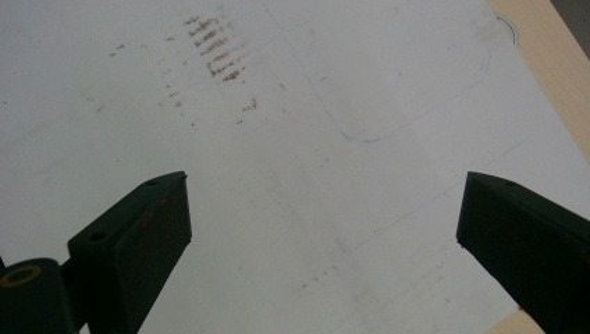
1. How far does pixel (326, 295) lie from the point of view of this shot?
26 centimeters
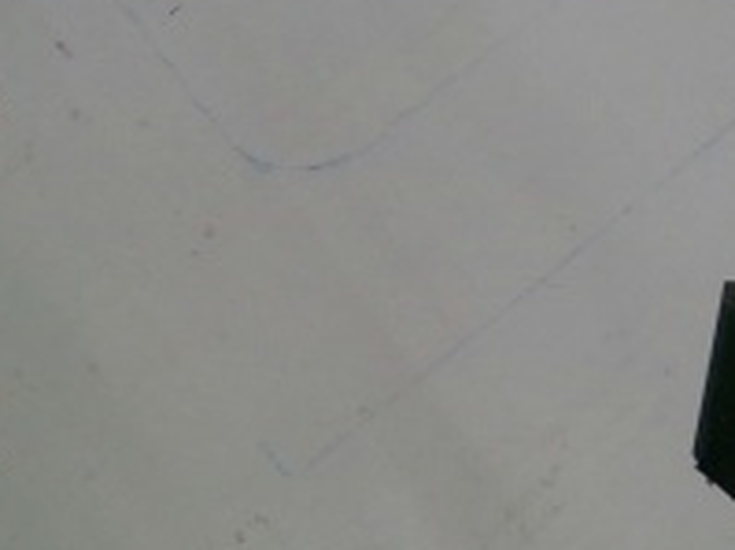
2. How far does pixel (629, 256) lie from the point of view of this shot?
29 centimeters
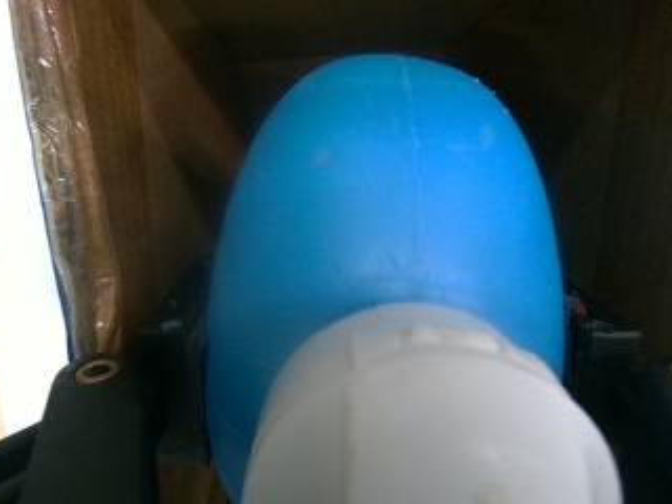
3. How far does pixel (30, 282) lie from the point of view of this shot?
23 centimeters
